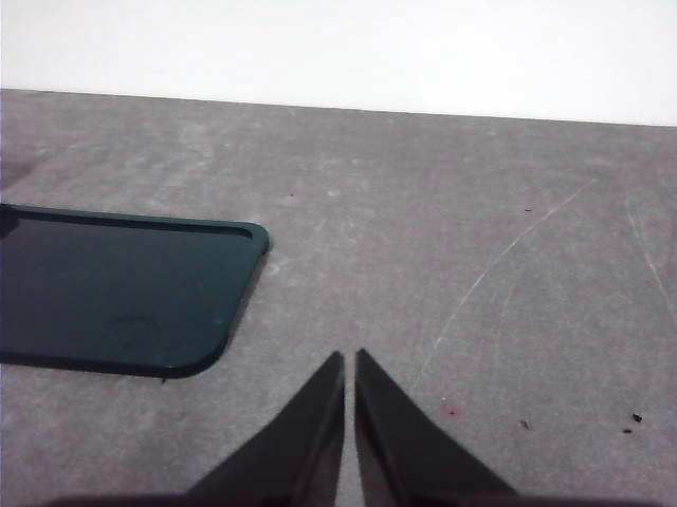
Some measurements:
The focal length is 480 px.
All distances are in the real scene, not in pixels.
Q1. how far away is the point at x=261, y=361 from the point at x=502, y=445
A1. Approximately 13.7 cm.

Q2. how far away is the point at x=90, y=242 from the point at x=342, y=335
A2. Approximately 21.8 cm.

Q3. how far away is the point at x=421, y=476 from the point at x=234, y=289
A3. Approximately 27.2 cm.

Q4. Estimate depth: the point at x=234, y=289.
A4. Approximately 32.7 cm.

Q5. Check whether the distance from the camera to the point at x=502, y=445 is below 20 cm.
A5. No.

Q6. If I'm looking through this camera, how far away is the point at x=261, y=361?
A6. Approximately 27.9 cm.

